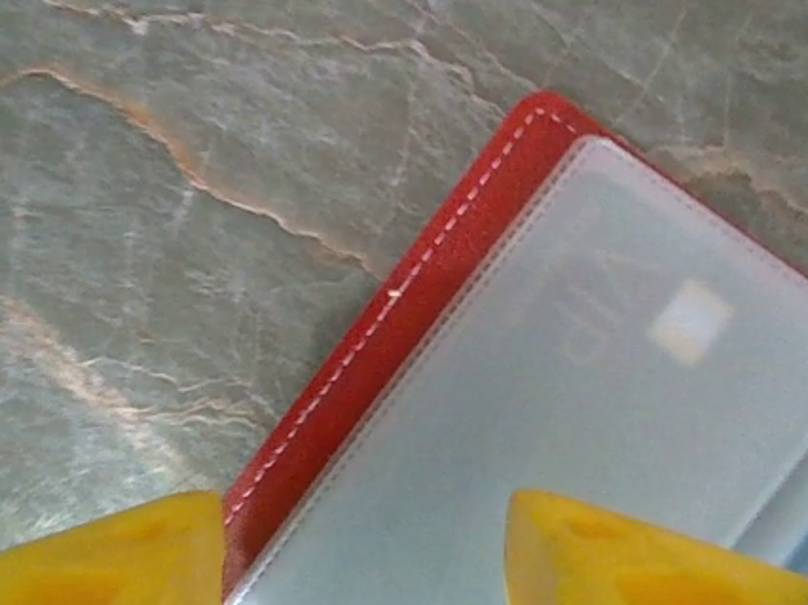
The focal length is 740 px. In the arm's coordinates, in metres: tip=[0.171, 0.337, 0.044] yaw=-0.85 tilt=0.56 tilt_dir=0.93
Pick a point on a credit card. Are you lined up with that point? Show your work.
Credit card: pixel (643, 340)
Spot straight below the gripper: (385, 490)
Gap right in the picture ≈ 0.038 m
Gap up in the picture ≈ 0.022 m
Picture right, in the arm's axes = (cos(yaw), sin(yaw)) = (cos(-0.85), sin(-0.85)) = (0.660, -0.751)
Picture up, in the arm's axes = (-sin(yaw), cos(yaw)) = (0.751, 0.660)
Move = gap right · picture right + gap up · picture up = 0.038 · (0.660, -0.751) + 0.022 · (0.751, 0.660) = (0.042, -0.014) m
Goal = tip + move = (0.171, 0.337) + (0.042, -0.014) = (0.213, 0.323) m
Length of the move = √(0.042² + (-0.014)²) = 0.044 m
Lined up (within 0.02 m)? 0.044 ≥ 0.02, so no
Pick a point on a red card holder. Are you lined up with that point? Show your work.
Red card holder: pixel (397, 296)
Spot straight below the gripper: (385, 490)
Gap right in the picture ≈ 0.002 m
Gap up in the picture ≈ 0.029 m
Picture right, in the arm's axes = (cos(yaw), sin(yaw)) = (cos(-0.85), sin(-0.85)) = (0.660, -0.751)
Picture up, in the arm's axes = (-sin(yaw), cos(yaw)) = (0.751, 0.660)
Move = gap right · picture right + gap up · picture up = 0.002 · (0.660, -0.751) + 0.029 · (0.751, 0.660) = (0.023, 0.018) m
Goal = tip + move = (0.171, 0.337) + (0.023, 0.018) = (0.194, 0.355) m
Length of the move = √(0.023² + 0.018²) = 0.029 m
Lined up (within 0.02 m)? 0.029 ≥ 0.02, so no
